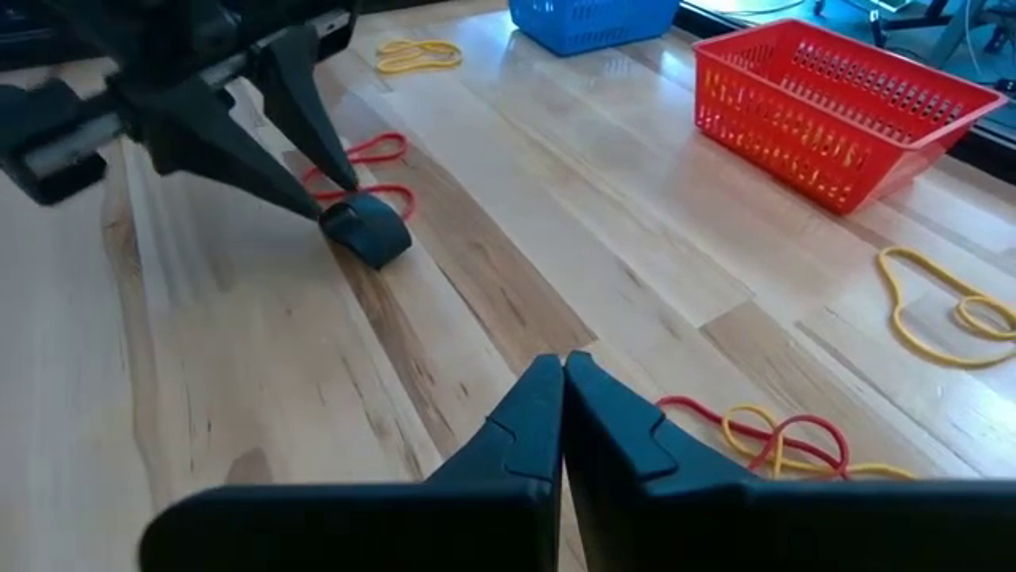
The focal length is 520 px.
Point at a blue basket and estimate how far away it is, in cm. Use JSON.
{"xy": [577, 26], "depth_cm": 44.0}
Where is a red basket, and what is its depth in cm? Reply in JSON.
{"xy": [859, 129], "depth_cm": 27.3}
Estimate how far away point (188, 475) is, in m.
0.188
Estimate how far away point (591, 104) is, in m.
0.401
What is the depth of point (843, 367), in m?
0.233
